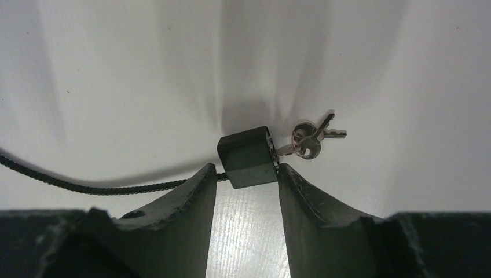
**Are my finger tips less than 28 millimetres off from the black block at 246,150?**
Yes.

